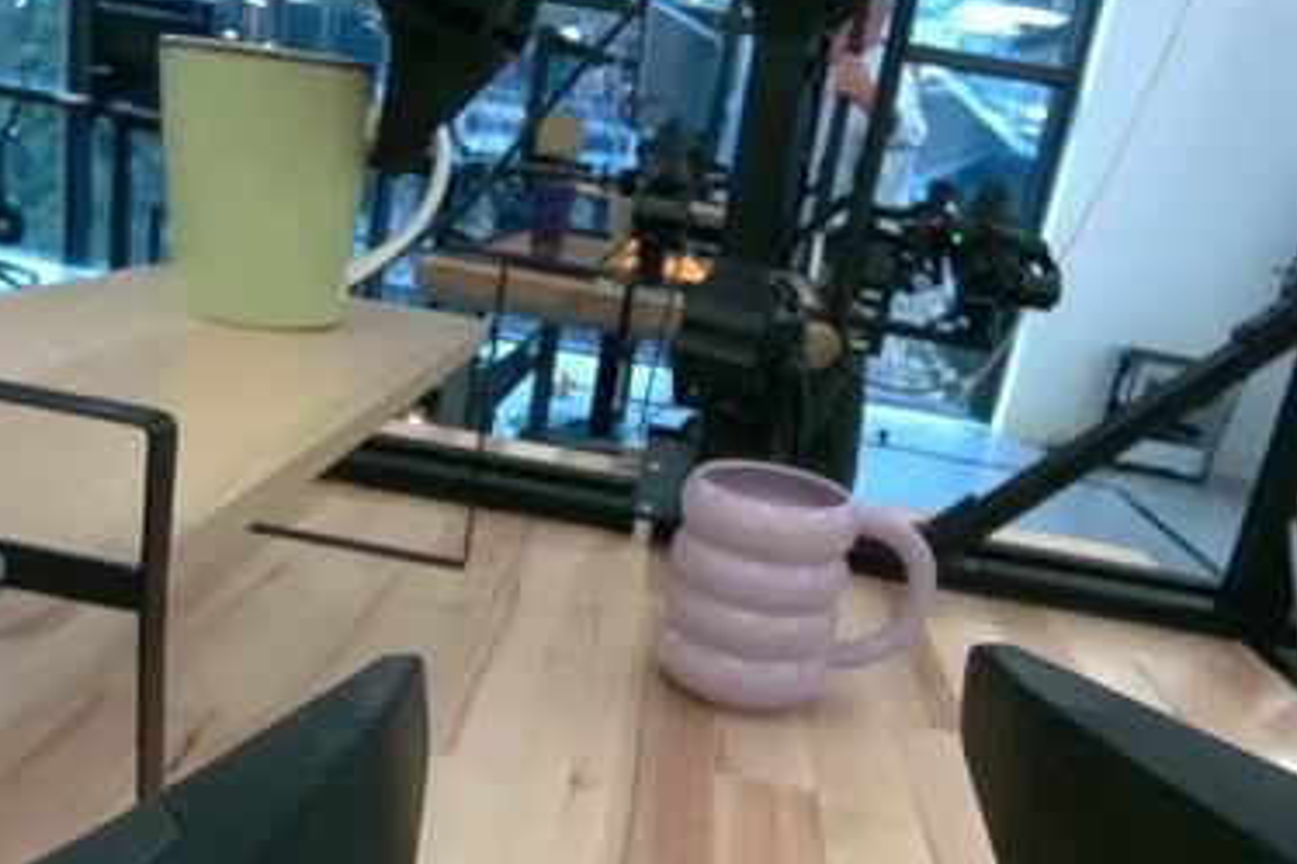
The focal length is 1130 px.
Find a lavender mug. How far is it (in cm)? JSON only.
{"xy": [750, 647], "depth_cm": 53.5}
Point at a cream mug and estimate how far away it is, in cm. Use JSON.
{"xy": [265, 109], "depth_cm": 46.5}
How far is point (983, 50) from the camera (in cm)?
402.4
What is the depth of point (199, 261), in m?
0.499
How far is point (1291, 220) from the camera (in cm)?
403.6
